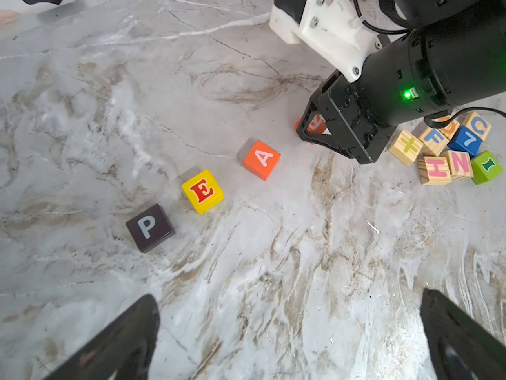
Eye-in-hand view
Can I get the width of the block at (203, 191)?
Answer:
2.8 cm
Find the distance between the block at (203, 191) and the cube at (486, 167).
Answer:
32.6 cm
